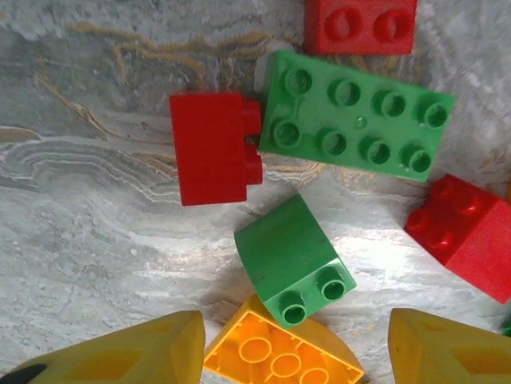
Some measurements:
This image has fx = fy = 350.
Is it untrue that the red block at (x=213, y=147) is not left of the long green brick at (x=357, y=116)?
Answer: yes
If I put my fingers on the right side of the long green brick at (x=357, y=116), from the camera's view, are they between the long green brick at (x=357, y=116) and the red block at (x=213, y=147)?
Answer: no
